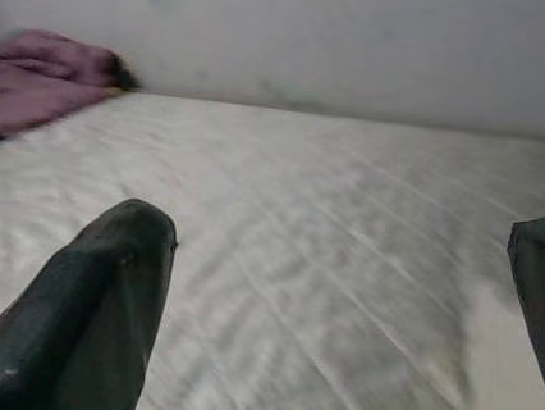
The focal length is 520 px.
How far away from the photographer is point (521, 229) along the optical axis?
0.321 ft

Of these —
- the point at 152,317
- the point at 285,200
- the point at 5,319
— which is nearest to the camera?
the point at 5,319

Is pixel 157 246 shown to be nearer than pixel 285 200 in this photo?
Yes

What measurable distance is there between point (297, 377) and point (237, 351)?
72 mm

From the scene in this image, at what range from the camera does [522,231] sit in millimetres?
97

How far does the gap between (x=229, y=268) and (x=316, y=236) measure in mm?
147

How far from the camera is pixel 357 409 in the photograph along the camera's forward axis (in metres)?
0.483

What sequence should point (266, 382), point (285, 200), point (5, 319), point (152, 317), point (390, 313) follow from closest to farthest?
point (5, 319)
point (152, 317)
point (266, 382)
point (390, 313)
point (285, 200)

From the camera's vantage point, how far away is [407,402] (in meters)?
0.490

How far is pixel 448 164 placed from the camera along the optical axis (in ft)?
3.268

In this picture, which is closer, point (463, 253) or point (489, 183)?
point (463, 253)

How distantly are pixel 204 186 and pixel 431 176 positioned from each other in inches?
16.45

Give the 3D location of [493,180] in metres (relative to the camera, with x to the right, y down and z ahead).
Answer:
(0.406, -0.046, 0.933)

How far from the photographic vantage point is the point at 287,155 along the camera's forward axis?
3.438 feet

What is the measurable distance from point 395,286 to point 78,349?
624 mm

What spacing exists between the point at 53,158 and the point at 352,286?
0.680 m

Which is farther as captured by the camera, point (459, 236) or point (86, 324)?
point (459, 236)

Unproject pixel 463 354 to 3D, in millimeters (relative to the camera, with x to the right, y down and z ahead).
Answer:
(207, 161, 548)

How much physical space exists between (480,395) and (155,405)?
0.292 metres

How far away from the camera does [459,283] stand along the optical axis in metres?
0.659

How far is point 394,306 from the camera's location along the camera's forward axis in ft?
2.027

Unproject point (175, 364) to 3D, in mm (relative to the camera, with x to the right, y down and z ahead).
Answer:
(-98, 163, 538)

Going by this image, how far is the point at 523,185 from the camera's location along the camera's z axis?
914 millimetres
